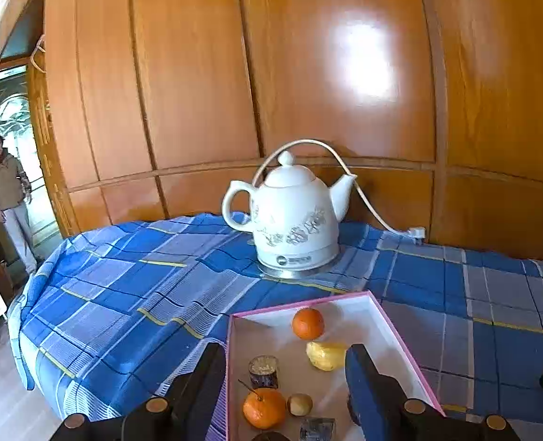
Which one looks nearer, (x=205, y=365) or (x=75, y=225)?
(x=205, y=365)

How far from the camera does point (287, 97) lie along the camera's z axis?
580mm

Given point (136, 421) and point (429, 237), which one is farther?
point (429, 237)

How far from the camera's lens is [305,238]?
446 mm

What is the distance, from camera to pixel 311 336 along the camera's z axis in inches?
12.31

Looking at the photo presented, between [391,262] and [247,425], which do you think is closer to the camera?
[247,425]

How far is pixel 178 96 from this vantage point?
0.697 m

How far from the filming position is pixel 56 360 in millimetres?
333

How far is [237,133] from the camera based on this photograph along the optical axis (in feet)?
2.187

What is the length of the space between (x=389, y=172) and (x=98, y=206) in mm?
1112

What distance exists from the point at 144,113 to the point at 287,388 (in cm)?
82.0

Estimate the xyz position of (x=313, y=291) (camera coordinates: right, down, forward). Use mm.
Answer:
(63, 106, 421)

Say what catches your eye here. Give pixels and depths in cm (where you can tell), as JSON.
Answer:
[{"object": "pink-rimmed white box", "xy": [399, 350], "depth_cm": 26.1}, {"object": "white ceramic kettle", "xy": [294, 223], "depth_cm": 44.1}, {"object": "person", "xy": [7, 195]}]

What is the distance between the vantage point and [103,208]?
3.505ft

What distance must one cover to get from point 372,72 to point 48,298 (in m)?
0.859

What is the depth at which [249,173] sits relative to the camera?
69.7 cm

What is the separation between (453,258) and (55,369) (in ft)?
2.366

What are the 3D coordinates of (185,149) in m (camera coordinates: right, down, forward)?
(-0.234, -0.202, 0.756)
